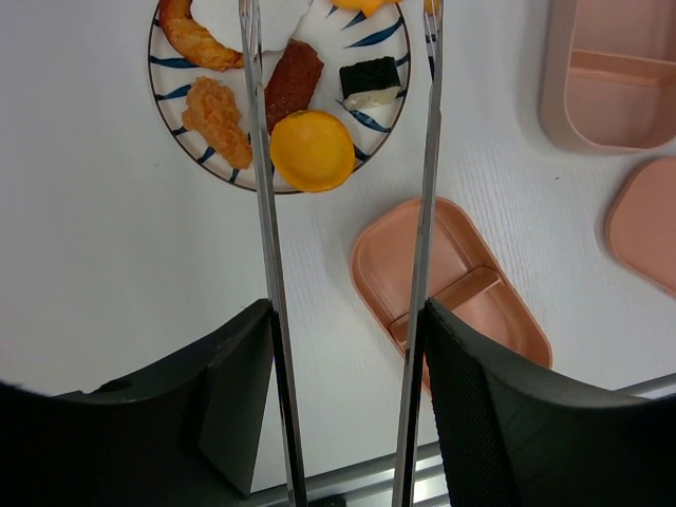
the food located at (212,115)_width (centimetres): 3.4
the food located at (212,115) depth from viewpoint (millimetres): 294
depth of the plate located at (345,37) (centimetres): 32.6
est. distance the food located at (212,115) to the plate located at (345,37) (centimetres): 12.5
